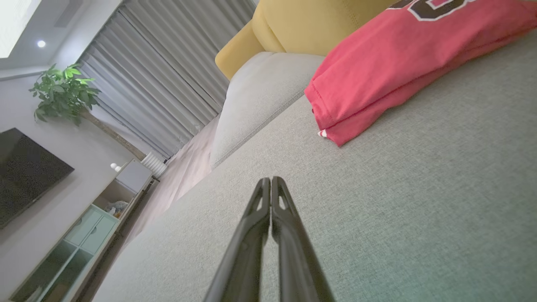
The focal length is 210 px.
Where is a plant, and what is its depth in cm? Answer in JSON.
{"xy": [63, 89], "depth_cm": 236.8}
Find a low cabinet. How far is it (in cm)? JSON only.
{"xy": [84, 235], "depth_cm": 176.6}
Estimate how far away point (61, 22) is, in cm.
248.7
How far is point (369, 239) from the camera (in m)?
0.155
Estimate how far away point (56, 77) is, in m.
2.393
